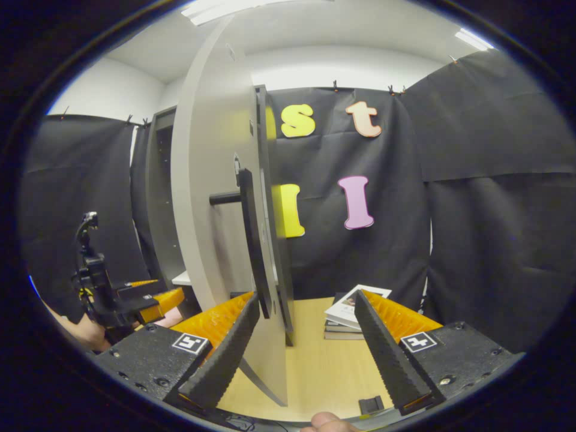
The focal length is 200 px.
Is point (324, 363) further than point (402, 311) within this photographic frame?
Yes

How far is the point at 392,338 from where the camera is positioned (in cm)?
6.9

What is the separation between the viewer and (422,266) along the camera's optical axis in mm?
912

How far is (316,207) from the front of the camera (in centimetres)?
101.3

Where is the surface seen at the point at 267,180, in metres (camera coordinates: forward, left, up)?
(0.431, 0.046, 0.090)

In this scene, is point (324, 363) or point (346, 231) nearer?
point (324, 363)

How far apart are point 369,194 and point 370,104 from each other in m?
0.71

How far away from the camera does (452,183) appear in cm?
69.5

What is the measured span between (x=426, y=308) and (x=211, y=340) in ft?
4.51

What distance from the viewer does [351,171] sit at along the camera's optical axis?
100.9 cm

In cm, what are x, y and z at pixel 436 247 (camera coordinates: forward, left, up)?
(85.1, -84.1, -20.0)

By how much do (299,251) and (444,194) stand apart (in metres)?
0.86

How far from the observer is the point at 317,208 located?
1.01 meters

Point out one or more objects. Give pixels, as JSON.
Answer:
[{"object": "handle", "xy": [251, 240]}]

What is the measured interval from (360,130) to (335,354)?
1251mm

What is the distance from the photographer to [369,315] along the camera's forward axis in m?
0.10

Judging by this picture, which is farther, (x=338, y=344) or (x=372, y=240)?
(x=372, y=240)

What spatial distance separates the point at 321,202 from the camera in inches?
39.85
